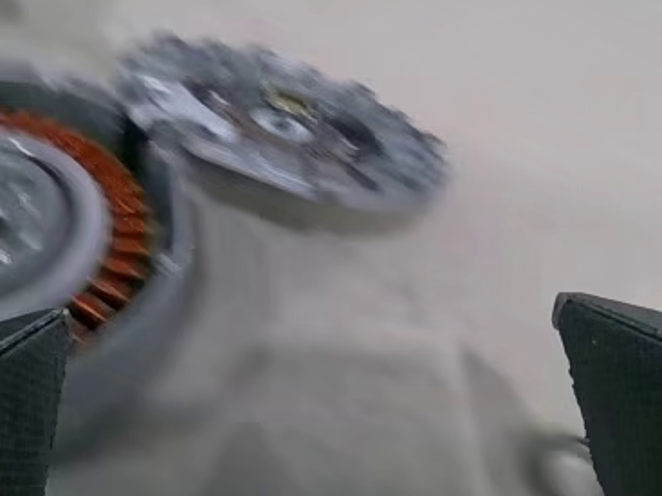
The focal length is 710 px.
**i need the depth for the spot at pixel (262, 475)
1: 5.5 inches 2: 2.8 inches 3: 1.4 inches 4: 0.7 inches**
1

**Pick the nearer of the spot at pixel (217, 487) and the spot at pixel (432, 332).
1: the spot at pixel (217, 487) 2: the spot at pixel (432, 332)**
1

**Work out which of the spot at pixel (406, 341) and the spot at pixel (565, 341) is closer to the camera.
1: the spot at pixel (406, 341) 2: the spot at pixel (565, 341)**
2

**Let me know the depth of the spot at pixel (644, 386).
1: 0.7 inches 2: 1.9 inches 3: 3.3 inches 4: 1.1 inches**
3

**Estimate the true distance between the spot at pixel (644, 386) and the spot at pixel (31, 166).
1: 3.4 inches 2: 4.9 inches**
2

